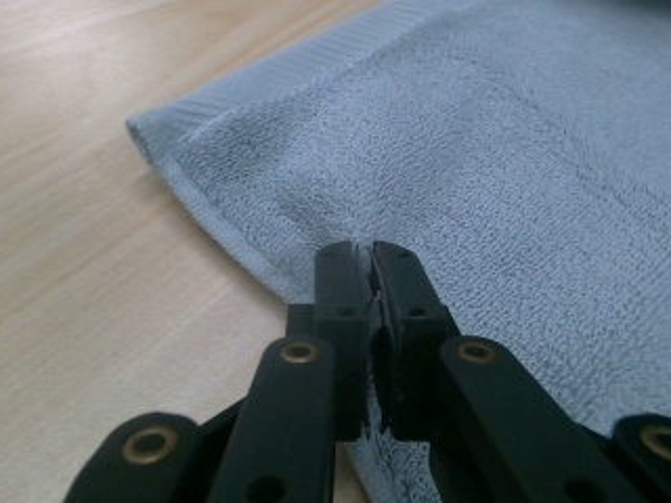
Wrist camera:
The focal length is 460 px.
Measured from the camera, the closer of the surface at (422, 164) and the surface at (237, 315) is the surface at (237, 315).
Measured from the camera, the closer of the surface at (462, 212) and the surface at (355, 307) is the surface at (355, 307).
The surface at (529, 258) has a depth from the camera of 11.5cm.
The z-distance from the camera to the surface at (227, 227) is 10.3cm.
